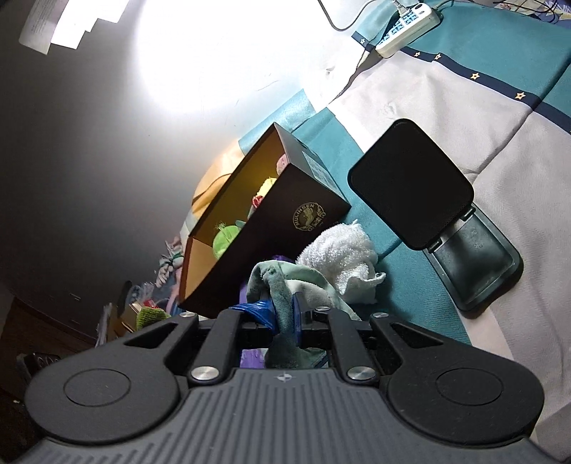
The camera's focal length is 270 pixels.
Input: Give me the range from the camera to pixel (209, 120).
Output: 67.6 centimeters
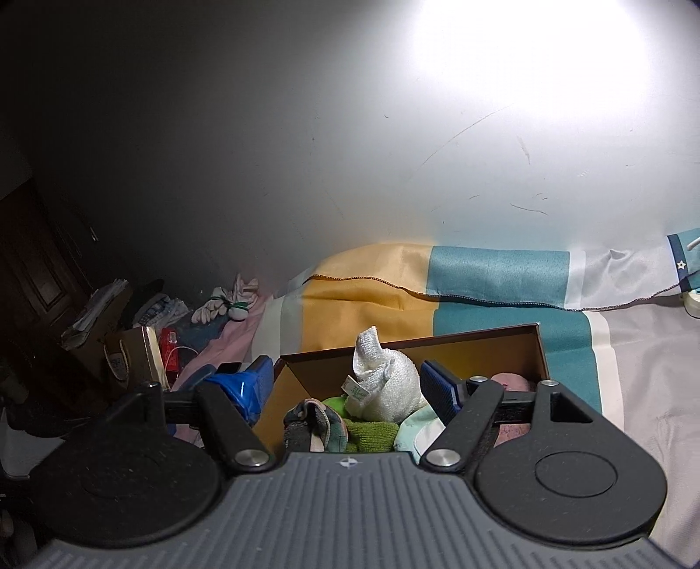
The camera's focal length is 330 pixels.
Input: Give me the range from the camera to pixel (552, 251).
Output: 44.5 centimeters
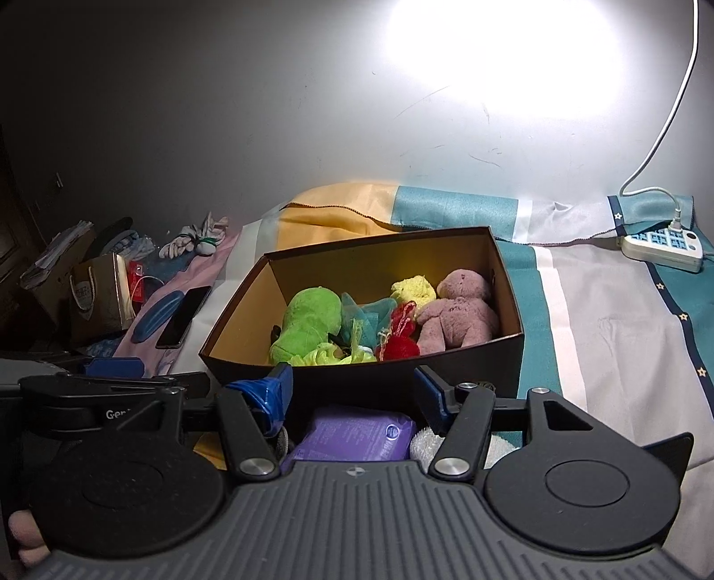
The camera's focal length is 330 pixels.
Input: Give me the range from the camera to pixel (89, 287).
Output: 62.6 centimeters
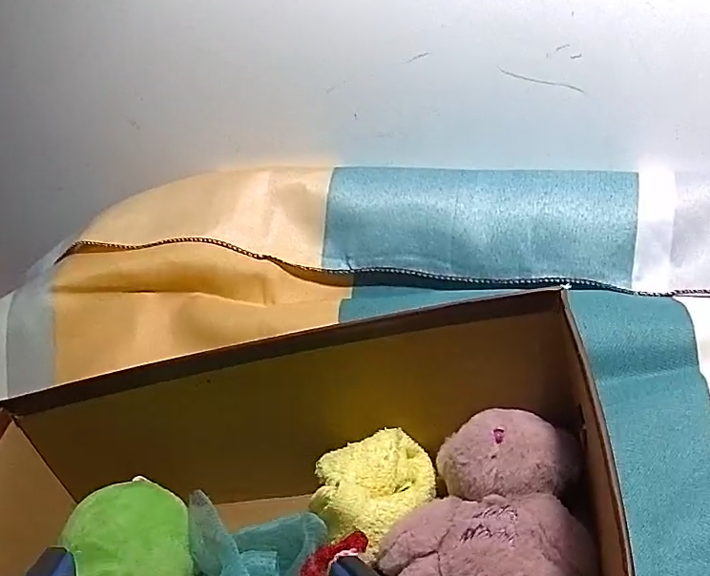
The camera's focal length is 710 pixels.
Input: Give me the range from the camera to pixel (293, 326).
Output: 49.8 centimeters
